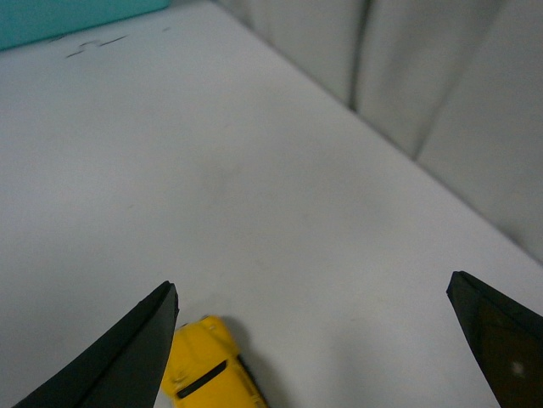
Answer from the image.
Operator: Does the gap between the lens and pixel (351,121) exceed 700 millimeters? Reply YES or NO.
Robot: NO
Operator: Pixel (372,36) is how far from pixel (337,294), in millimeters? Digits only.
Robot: 227
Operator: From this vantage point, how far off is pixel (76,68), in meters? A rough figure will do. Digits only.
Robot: 0.43
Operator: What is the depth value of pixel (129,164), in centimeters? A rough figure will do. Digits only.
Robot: 33
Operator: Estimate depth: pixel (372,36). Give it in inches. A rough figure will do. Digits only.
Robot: 12
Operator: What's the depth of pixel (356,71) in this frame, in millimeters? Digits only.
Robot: 345
